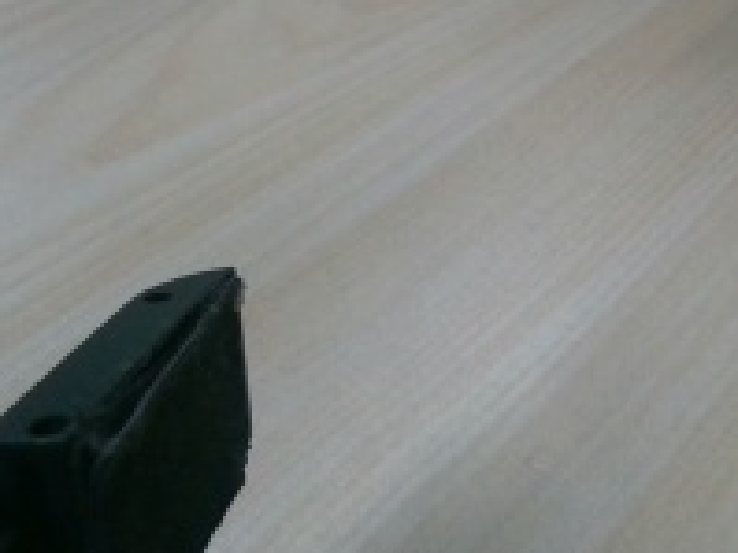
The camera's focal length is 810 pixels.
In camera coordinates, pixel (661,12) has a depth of 22cm.
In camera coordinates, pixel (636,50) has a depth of 21cm.
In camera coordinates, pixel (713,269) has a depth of 17cm.
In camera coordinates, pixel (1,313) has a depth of 16cm.
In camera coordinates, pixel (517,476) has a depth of 14cm.
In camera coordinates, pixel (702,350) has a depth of 16cm.
